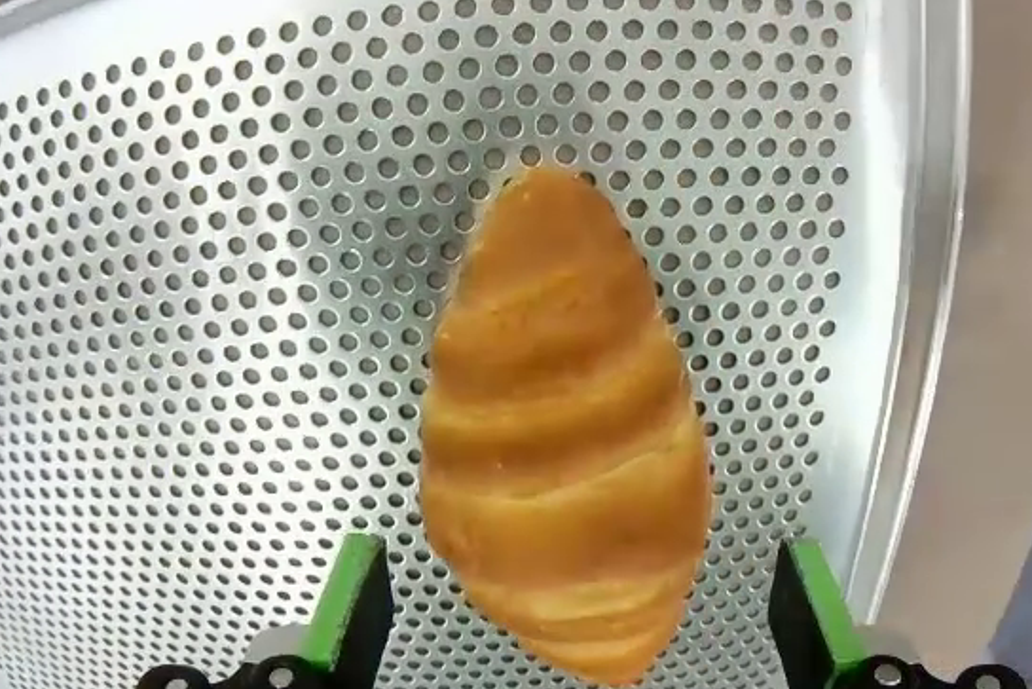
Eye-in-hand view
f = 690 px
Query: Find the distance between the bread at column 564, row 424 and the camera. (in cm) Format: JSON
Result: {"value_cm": 13.7}
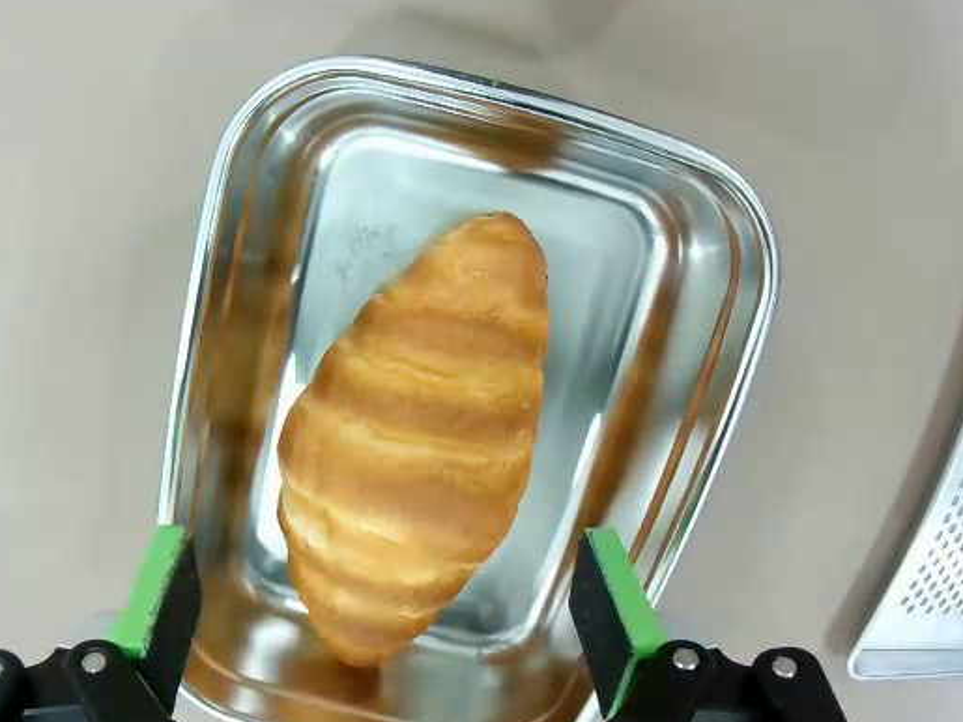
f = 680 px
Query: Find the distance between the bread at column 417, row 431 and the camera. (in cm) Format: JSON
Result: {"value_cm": 16.7}
